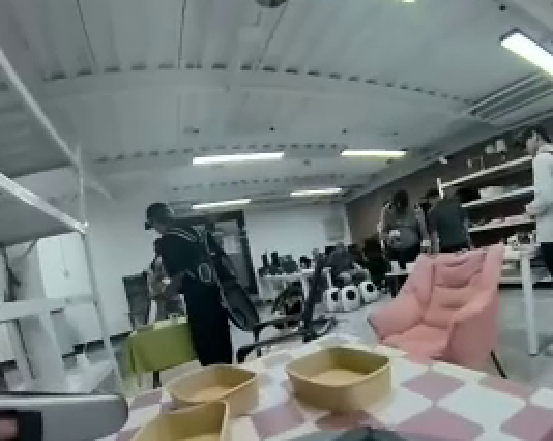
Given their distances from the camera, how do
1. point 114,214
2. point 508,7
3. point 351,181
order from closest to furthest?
point 508,7, point 114,214, point 351,181

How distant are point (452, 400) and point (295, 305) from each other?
164.46 inches

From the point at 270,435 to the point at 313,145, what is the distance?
17.308ft

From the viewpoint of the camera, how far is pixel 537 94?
10.371ft

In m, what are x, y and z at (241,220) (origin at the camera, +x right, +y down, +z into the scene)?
(-0.632, -0.003, 5.843)

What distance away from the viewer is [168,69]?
2907 mm

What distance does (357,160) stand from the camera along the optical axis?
571.1 centimetres

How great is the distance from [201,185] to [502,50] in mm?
4766

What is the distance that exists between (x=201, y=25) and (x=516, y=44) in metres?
2.597

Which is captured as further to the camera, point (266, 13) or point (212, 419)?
point (266, 13)

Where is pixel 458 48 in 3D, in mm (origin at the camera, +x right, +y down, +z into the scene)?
(1756, -1905, 2791)

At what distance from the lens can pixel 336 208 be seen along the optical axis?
6.241 metres

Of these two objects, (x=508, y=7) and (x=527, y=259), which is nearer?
(x=527, y=259)

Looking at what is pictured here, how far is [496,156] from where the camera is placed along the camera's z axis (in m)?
3.995

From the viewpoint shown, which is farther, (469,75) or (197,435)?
(469,75)

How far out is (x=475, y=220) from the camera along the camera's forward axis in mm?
4314

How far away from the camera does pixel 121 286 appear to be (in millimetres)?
4961

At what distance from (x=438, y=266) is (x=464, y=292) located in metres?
0.299

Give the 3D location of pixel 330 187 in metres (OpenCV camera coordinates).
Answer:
(0.983, -0.637, 5.910)

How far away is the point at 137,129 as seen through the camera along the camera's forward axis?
391.0 centimetres

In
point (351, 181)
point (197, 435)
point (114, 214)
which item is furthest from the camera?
point (351, 181)

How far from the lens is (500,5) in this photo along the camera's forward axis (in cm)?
208.7

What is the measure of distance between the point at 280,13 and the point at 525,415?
287.4cm
